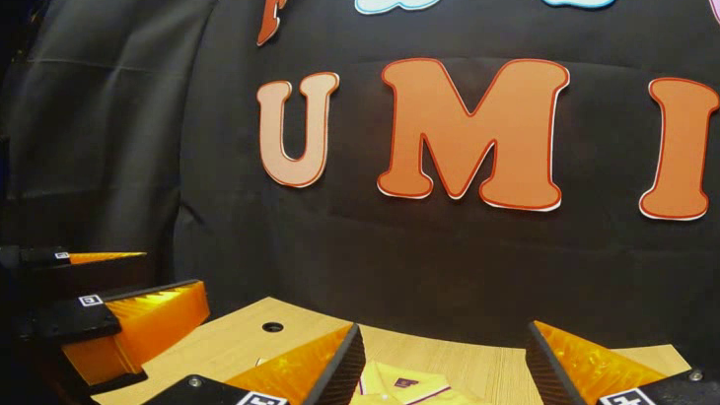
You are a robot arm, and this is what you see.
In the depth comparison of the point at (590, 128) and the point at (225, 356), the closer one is the point at (590, 128).
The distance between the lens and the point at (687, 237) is 34.2 cm.
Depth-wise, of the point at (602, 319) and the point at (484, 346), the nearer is the point at (602, 319).
